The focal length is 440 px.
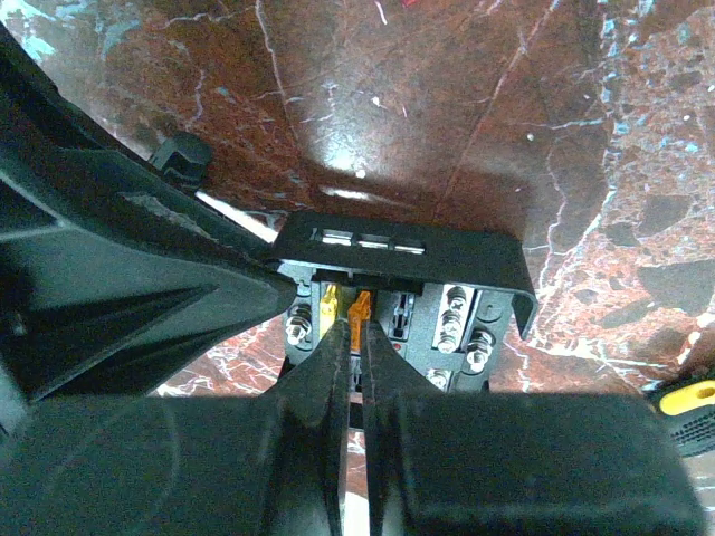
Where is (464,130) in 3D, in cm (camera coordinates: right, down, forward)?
(3.2, -4.4, 13.6)

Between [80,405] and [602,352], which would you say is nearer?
[80,405]

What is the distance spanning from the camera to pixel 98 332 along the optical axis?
101mm

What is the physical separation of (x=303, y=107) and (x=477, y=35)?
5.6 centimetres

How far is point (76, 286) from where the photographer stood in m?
0.09

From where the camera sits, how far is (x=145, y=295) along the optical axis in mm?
105

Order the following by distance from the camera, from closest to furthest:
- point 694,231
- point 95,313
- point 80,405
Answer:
point 80,405 < point 95,313 < point 694,231

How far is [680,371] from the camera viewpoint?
18.0 centimetres

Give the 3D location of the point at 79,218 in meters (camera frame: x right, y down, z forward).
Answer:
(-0.046, -0.009, 0.072)

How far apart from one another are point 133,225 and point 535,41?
11.2cm

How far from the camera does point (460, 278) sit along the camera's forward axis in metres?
0.13

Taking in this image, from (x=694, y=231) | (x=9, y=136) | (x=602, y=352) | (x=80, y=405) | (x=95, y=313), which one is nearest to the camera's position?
(x=80, y=405)

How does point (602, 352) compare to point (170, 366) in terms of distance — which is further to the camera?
point (602, 352)

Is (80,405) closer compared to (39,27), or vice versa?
(80,405)

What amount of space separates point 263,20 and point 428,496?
13.4 centimetres

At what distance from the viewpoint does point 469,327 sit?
0.15 m

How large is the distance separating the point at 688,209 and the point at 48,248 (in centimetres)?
17.5

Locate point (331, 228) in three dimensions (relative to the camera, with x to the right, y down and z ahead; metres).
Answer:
(-0.010, -0.015, 0.151)

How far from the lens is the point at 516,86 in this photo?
126mm

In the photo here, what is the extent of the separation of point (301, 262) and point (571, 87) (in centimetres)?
9.4

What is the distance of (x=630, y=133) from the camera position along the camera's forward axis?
0.13m

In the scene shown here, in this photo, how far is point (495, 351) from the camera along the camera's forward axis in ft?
0.55

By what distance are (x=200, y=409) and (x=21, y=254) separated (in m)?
0.07
